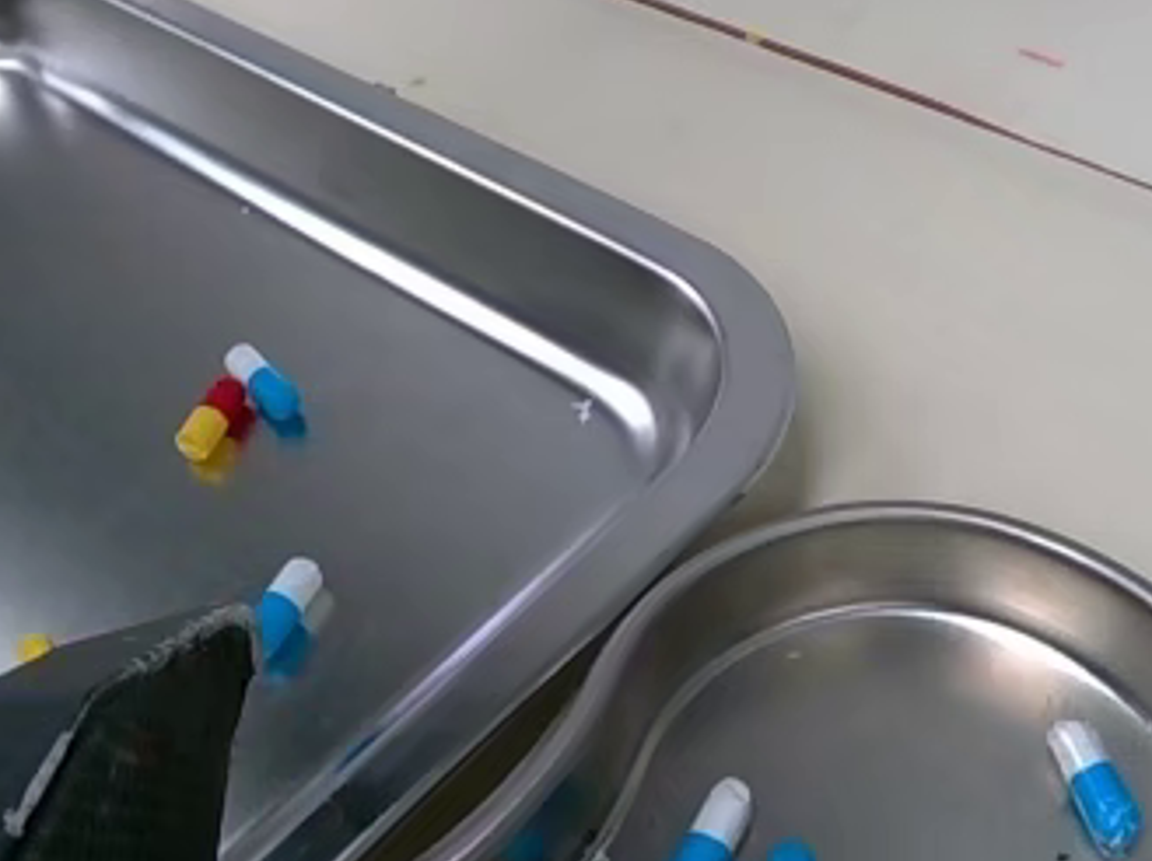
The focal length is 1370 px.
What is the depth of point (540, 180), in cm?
27.9
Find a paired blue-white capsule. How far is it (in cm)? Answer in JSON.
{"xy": [1108, 813], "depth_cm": 19.3}
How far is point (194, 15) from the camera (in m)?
0.339
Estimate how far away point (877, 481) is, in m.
0.240
